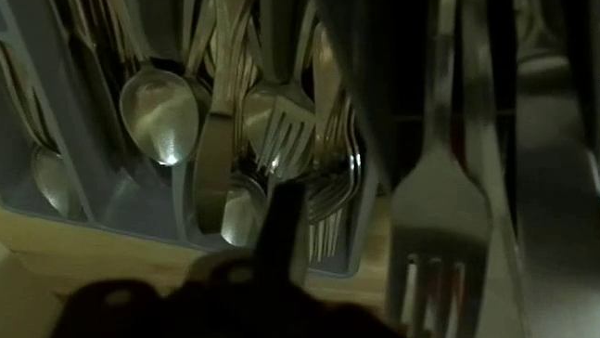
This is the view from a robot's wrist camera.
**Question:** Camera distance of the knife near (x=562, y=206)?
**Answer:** Roughly 0.157 meters.

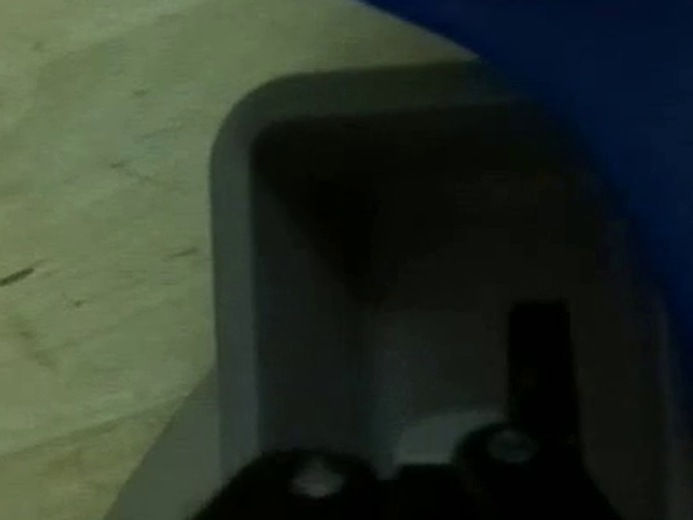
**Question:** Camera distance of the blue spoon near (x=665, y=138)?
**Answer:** Roughly 0.161 meters.

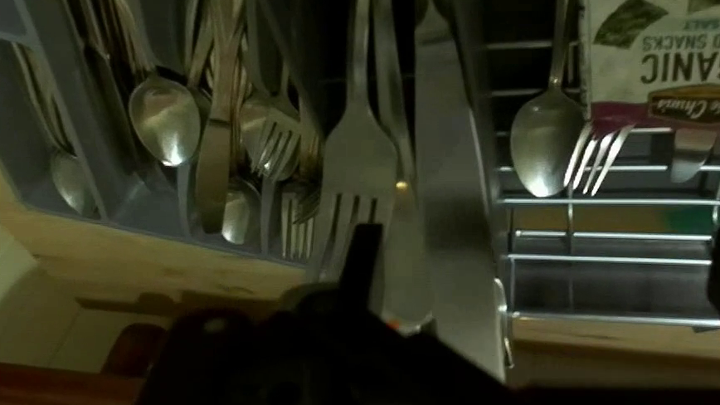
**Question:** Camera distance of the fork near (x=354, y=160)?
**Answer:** Roughly 0.201 meters.

